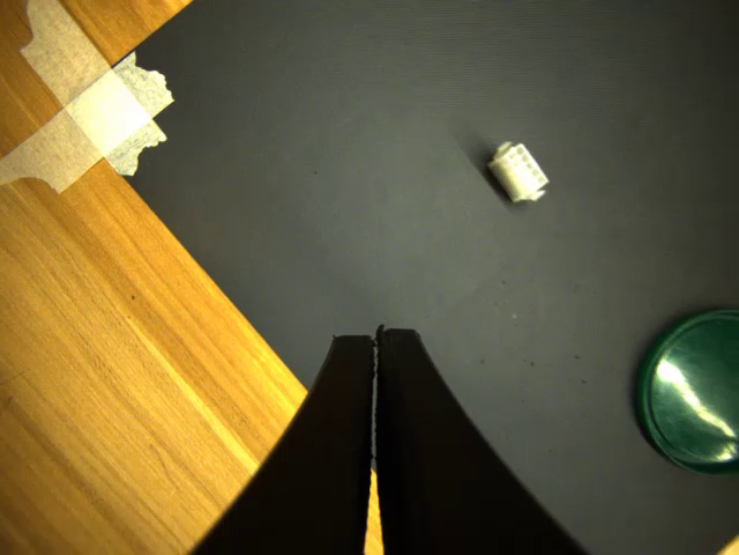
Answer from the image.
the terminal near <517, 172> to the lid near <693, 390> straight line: 14 centimetres
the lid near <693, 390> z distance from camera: 35 centimetres
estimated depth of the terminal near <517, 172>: 31 centimetres
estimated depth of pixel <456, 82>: 33 centimetres
